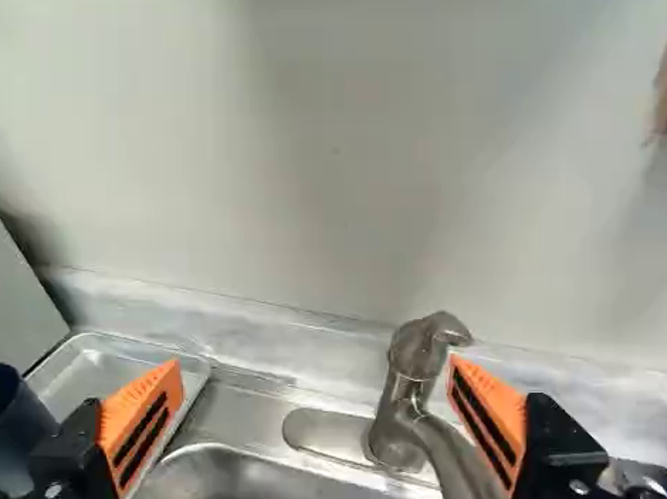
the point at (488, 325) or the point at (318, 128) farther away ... The point at (488, 325)
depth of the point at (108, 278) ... 48 cm
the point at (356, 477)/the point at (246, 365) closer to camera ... The point at (356, 477)
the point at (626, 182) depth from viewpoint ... 29 cm
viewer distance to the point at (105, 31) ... 31 cm
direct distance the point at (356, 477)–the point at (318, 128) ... 36 cm
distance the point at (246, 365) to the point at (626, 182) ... 46 cm
